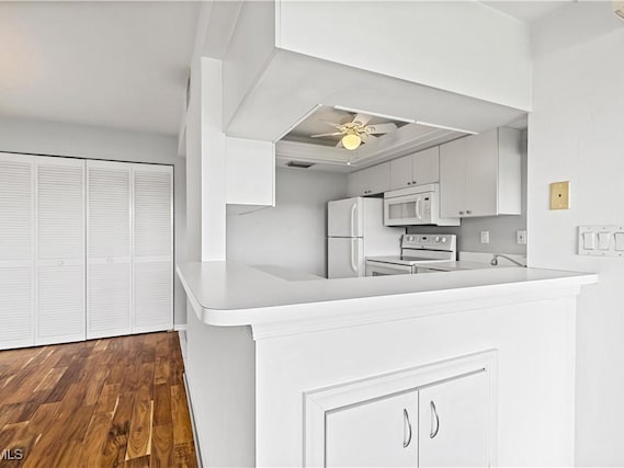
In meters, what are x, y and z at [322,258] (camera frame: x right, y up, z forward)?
(0.14, -0.34, 4.74)

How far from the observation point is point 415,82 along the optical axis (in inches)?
57.8

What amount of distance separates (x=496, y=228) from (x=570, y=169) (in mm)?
1428

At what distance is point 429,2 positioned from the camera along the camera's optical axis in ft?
4.88

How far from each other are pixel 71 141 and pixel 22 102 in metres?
0.68

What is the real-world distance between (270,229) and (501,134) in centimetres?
275

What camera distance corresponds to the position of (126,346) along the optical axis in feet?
11.7

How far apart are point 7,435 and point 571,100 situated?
3586 millimetres

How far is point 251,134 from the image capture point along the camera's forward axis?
2.07 meters

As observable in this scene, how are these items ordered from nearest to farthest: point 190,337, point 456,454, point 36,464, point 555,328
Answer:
point 456,454 → point 555,328 → point 36,464 → point 190,337

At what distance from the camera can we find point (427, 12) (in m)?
1.48

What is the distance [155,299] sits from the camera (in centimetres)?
408

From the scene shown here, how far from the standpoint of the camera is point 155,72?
2575mm

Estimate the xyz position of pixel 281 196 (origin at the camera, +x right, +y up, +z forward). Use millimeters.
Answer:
(-416, 493, 4463)

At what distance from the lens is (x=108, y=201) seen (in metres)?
3.85

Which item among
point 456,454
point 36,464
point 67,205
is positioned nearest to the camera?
point 456,454

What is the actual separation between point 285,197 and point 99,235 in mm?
2268

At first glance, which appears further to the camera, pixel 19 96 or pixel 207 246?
pixel 19 96

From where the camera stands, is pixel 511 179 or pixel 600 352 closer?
pixel 600 352

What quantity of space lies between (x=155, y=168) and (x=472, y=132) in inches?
137

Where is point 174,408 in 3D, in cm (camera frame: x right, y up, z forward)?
(-97, -123, 234)

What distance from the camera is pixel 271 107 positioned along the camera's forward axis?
1.66 m

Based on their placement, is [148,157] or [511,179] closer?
[511,179]
